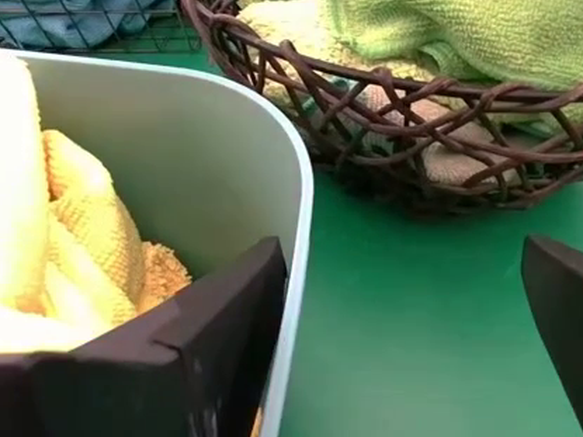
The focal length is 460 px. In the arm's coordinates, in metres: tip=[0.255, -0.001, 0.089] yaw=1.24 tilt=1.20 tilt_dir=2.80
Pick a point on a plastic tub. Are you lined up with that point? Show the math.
Plastic tub: pixel (267, 146)
Going straight down, the gripper lands at: (378, 432)
Gap right in the image ≈ -0.037 m
Gap up in the image ≈ 0.038 m
Image right, in the arm's axes = (cos(yaw), sin(yaw)) = (cos(1.24), sin(1.24)) = (0.325, 0.946)
Image up, in the arm's axes = (-sin(yaw), cos(yaw)) = (-0.946, 0.325)
Move = gap right × image right + gap up × image up = -0.037 × (0.325, 0.946) + 0.038 × (-0.946, 0.325) = (-0.048, -0.023) m
Goal = tip + move = (0.255, -0.001) + (-0.048, -0.023) = (0.207, -0.024) m
Length of the move = √((-0.048)² + (-0.023)²) = 0.053 m
Lined up (within 0.02 m)? 0.053 ≥ 0.02, so no
